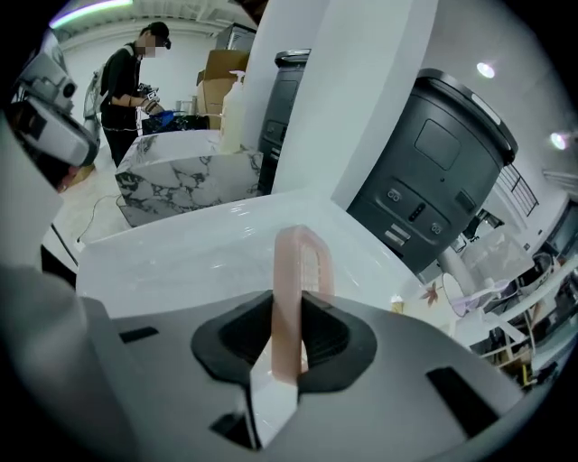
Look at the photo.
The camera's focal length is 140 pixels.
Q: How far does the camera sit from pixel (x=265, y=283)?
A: Around 19.9 centimeters.
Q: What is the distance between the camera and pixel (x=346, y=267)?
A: Its depth is about 22.6 centimeters.
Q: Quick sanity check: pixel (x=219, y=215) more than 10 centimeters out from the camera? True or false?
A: True
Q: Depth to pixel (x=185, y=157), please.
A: Depth: 29.4 centimeters.
